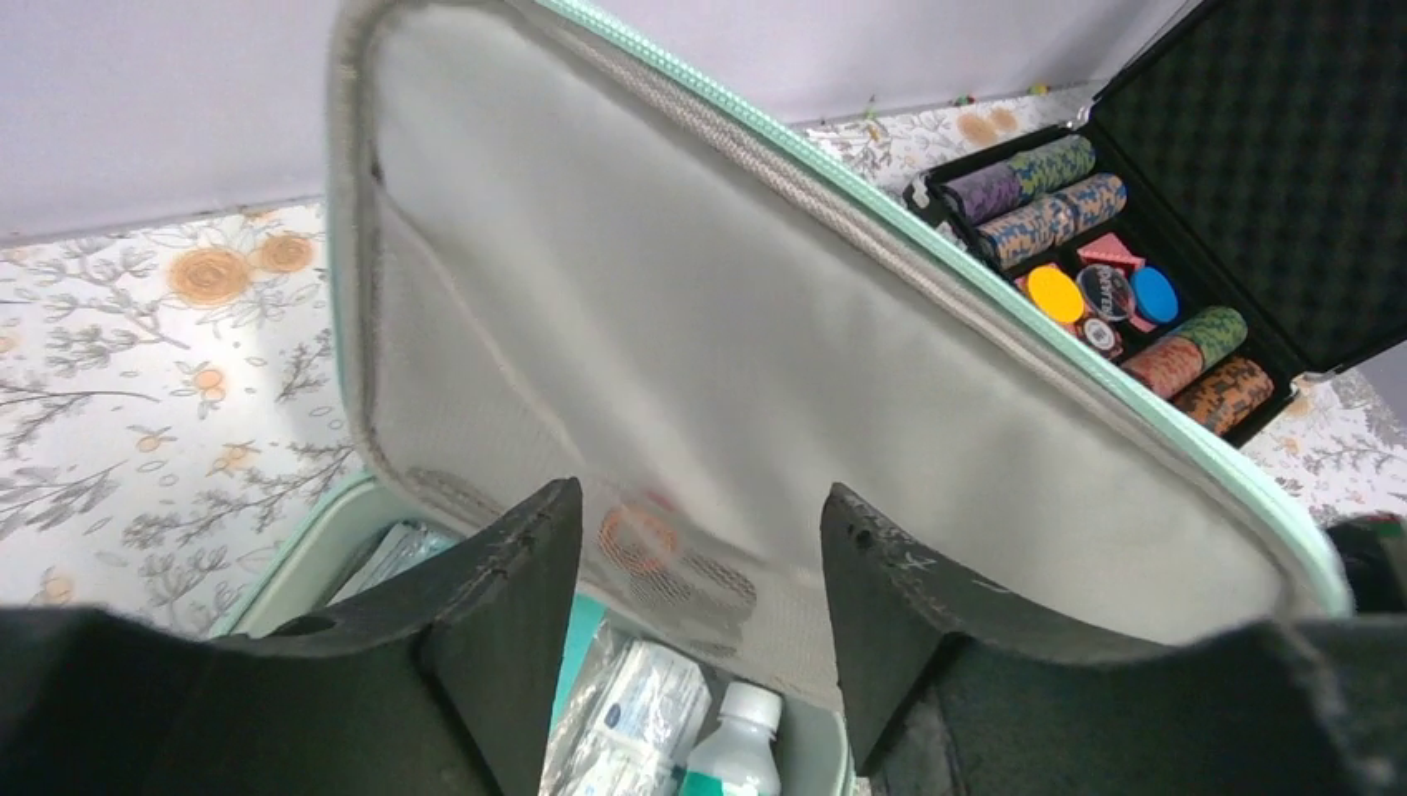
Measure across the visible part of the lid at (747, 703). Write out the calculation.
Physical size ~ 2.8 cm
Opposite edges: (726, 696), (781, 714)
Size in the image = sqrt((781 - 726)**2 + (714 - 696)**2) = 58 px
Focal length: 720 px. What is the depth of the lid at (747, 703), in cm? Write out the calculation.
Distance = focal length * physical size / size in the image = 720 * 2.8 / 58 = 34.8 cm
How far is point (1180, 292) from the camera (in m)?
0.596
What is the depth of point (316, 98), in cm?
39.1
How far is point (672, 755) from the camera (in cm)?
34.6
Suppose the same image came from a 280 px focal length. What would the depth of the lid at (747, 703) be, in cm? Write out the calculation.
Distance = focal length * physical size / size in the image = 280 * 2.8 / 58 = 13.5 cm
